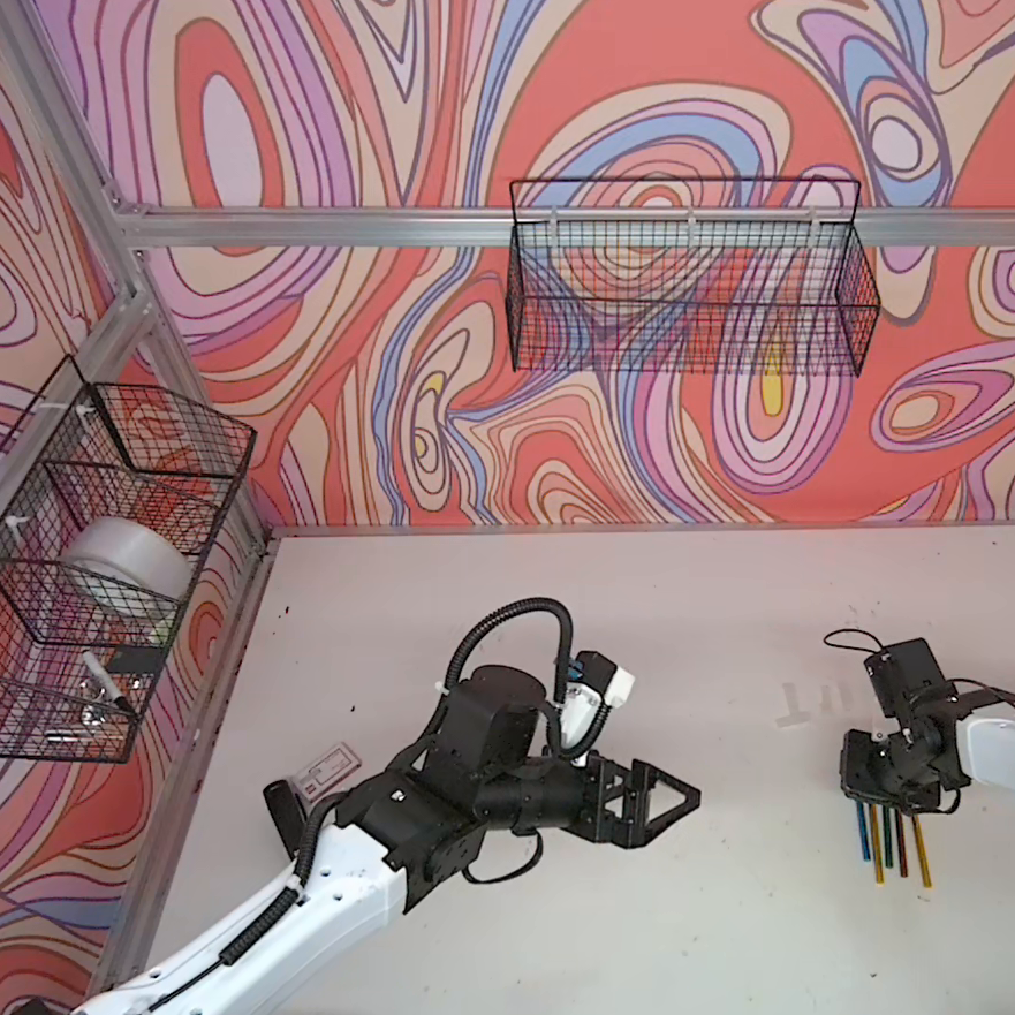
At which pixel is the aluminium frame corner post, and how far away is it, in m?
(255, 522), 1.223 m
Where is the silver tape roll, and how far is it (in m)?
(139, 572), 0.739 m
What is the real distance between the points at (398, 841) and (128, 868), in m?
0.596
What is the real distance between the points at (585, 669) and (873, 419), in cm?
65.5
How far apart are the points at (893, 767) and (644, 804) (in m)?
0.287
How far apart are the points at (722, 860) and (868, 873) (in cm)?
15.5
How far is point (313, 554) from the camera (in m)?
1.252
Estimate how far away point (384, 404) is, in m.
1.111
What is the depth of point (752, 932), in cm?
87.3
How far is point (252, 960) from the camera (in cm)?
46.6
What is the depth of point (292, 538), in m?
1.247
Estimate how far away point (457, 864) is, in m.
0.581
